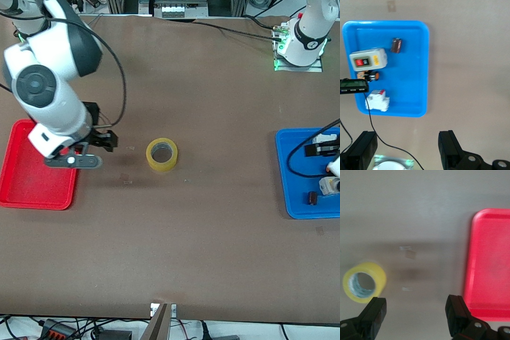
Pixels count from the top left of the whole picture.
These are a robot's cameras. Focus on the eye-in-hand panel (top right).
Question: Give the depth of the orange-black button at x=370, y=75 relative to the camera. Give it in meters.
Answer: Approximately 0.472 m.

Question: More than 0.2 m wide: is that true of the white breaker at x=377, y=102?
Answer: no

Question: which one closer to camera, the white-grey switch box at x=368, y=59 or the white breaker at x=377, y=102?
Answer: The white-grey switch box is in front.

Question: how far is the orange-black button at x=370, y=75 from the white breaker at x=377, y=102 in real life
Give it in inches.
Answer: Looks like 4.1 in.

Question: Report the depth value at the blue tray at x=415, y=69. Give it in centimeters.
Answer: About 47.8 cm.

